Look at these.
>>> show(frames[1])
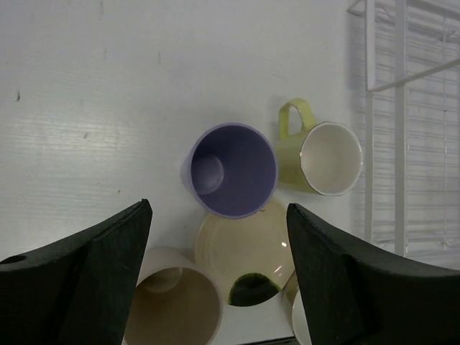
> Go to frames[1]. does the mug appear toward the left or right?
right
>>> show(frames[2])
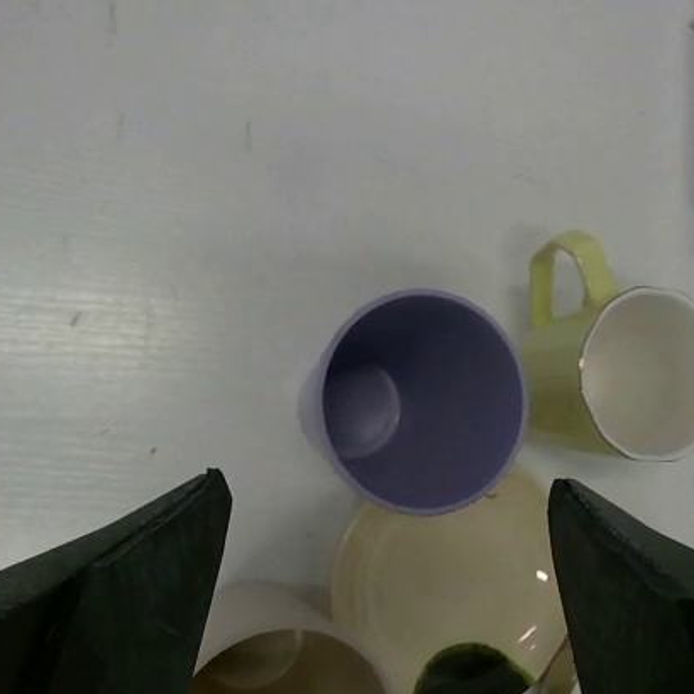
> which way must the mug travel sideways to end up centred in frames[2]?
left
